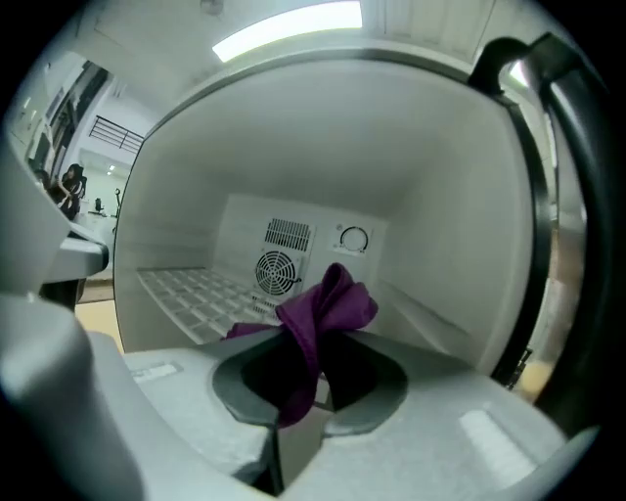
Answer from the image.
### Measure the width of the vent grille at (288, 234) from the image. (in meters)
0.048 meters.

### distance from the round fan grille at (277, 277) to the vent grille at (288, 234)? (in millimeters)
80 millimeters.

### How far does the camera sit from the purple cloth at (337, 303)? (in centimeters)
9.6 centimeters.

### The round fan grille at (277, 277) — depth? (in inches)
10.1 inches.

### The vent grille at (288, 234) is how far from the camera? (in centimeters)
26.5 centimeters.

